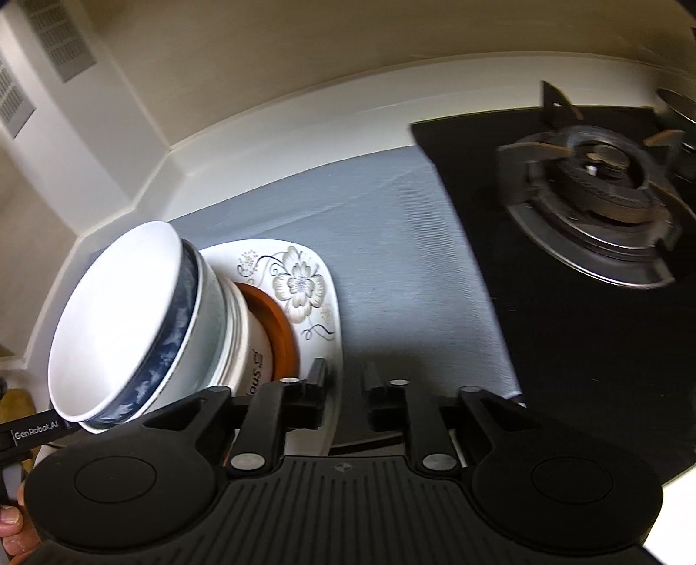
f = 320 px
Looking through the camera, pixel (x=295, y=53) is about 35.2cm away.
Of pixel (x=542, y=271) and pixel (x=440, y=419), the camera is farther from pixel (x=542, y=271).
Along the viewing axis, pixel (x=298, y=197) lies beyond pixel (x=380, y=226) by 5.8cm.
